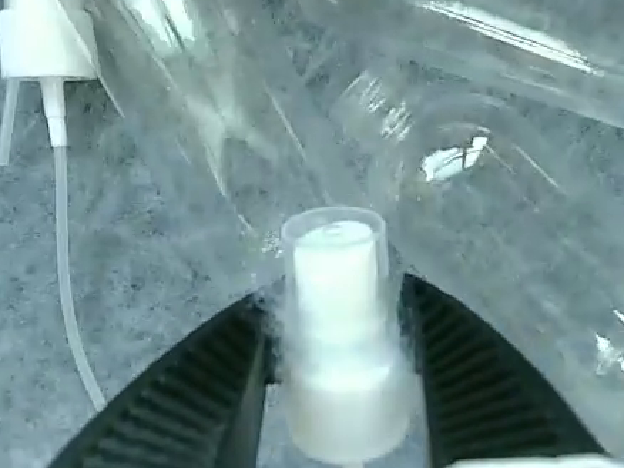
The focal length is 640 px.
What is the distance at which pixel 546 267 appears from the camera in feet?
0.571

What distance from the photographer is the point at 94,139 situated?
182 mm

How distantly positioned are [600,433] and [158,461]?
137 millimetres

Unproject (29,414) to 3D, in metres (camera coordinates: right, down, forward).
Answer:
(-0.086, 0.054, 0.200)

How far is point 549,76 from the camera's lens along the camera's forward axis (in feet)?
0.545

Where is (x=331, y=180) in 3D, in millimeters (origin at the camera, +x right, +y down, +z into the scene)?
(5, -15, 177)

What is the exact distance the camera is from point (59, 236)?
7.43 inches

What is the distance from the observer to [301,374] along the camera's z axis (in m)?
0.120

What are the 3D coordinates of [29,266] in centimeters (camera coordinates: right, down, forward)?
(-8.3, 0.9, 19.2)

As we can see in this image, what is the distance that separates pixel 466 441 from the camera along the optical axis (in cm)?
9.0

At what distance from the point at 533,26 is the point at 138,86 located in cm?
10.8

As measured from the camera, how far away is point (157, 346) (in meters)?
0.191

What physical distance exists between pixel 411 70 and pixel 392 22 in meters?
0.014

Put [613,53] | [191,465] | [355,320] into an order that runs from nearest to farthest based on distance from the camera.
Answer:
[191,465]
[355,320]
[613,53]

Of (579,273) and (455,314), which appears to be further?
(579,273)

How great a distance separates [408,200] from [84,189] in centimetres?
9.2

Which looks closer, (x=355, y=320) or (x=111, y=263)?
(x=355, y=320)

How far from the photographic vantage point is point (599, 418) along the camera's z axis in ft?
0.586

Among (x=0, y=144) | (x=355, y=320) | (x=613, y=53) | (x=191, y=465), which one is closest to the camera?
(x=191, y=465)

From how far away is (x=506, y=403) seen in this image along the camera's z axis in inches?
3.79

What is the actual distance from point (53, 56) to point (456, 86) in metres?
0.104

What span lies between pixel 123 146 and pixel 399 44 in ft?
0.268
